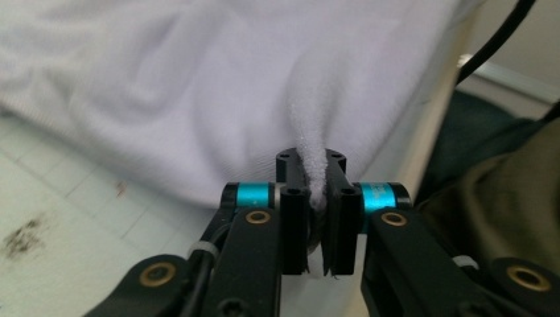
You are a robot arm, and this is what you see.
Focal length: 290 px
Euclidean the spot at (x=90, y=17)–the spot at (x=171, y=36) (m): 0.073
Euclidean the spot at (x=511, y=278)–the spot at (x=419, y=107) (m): 0.184
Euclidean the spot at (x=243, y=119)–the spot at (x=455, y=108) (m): 0.267
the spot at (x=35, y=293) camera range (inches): 5.7
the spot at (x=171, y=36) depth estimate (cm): 20.9
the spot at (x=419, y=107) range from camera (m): 0.218
